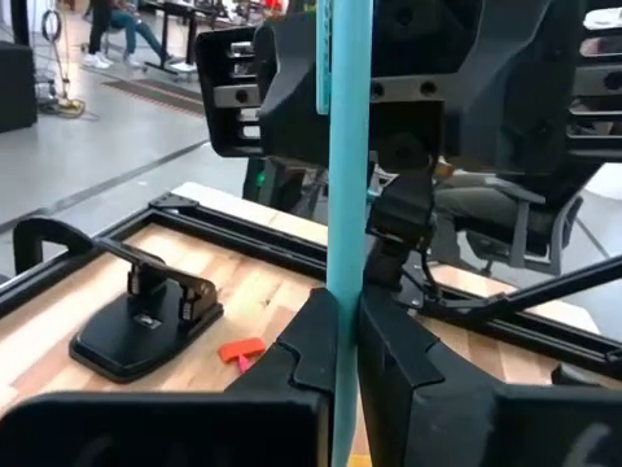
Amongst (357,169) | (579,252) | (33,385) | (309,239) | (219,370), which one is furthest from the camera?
(579,252)

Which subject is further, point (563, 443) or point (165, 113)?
point (165, 113)

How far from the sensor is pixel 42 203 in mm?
2271

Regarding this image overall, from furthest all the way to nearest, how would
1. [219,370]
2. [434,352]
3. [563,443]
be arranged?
1. [219,370]
2. [434,352]
3. [563,443]

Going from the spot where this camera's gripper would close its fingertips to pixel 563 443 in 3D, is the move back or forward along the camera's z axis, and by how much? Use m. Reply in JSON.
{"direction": "back", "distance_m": 0.073}

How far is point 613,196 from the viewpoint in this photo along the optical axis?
4.763m

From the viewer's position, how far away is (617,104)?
5.96 inches

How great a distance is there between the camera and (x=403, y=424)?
0.060 metres

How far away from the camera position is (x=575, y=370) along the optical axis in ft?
1.764

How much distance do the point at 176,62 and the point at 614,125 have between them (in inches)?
231.72

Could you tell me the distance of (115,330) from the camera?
42.3 cm

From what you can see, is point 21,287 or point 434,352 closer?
point 434,352

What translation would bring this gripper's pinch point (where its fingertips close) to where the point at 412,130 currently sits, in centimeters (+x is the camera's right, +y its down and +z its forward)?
(3.1, -6.2, 6.1)

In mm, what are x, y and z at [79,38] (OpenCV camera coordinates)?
(-2649, -2233, 4768)

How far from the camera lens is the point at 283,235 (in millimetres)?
677

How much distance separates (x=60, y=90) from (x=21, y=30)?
20.05 inches

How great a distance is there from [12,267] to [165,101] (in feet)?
11.048

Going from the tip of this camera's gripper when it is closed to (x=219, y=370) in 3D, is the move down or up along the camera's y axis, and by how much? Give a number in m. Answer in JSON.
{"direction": "down", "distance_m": 0.120}

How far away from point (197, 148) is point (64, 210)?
1492 mm

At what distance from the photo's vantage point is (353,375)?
94mm

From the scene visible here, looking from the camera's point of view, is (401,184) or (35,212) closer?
(401,184)

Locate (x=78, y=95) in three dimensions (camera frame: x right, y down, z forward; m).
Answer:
(-2.313, -1.372, 4.144)

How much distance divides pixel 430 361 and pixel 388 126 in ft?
0.415

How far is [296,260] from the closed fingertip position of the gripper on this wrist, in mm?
514

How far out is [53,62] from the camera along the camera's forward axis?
372.0 centimetres

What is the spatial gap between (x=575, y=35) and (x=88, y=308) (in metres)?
0.487

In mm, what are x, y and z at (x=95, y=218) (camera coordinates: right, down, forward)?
(-1168, -81, 2259)
